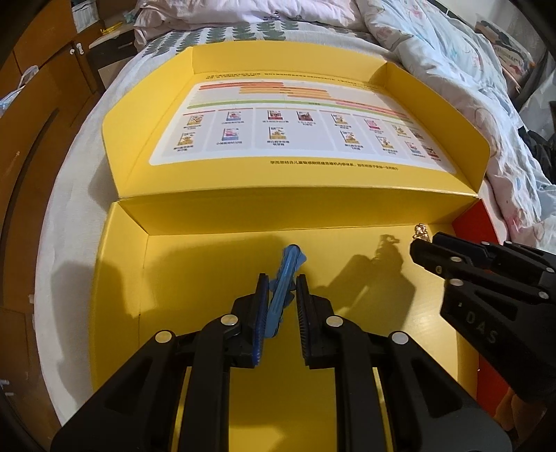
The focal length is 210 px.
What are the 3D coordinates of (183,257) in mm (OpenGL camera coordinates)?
(-76, -24, -158)

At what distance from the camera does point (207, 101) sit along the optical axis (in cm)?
18.9

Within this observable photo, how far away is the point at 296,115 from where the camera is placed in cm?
17.6

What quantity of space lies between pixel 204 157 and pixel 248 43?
0.776 ft

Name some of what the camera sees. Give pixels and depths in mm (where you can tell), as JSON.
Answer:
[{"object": "patterned sheet", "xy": [243, 33]}, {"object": "blue hair clip", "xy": [285, 278], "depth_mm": 116}, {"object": "yellow box", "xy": [117, 278], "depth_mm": 114}]

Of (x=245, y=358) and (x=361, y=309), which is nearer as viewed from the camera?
(x=245, y=358)

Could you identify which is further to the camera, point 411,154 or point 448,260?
point 411,154

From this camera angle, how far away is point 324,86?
0.232 meters

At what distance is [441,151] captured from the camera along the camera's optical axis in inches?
7.07

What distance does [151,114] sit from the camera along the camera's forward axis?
0.490 ft

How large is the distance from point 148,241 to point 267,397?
0.155 meters

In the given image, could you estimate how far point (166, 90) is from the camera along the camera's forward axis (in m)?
0.170

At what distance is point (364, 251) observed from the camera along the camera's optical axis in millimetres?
168

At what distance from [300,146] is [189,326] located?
15.5cm

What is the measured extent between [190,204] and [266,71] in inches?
9.93

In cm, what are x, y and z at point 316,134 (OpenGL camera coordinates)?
(3.0, 7.5, -16.1)

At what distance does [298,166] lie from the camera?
0.452ft

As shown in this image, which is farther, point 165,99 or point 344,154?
point 165,99
